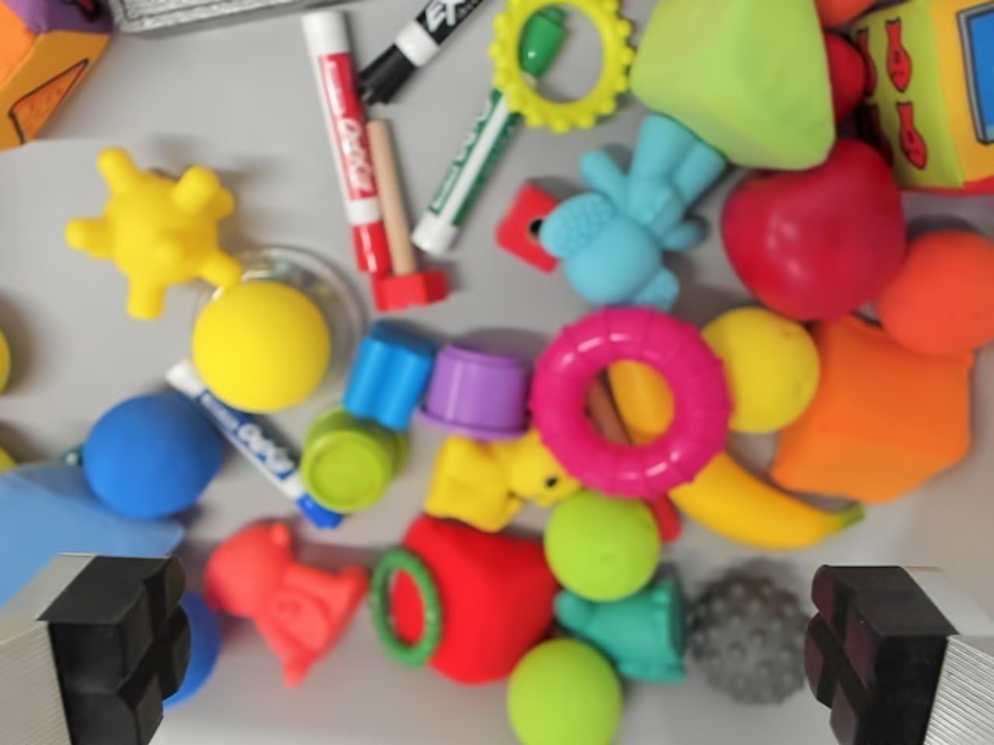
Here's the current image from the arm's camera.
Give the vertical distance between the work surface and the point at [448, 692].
2.0 centimeters

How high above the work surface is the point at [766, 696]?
5.9 centimeters

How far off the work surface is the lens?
40.1 centimeters

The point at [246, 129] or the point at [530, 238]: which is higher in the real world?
the point at [530, 238]

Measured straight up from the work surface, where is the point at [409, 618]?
1.8 centimeters

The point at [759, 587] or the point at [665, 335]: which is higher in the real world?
the point at [665, 335]

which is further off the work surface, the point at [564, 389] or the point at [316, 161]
the point at [564, 389]

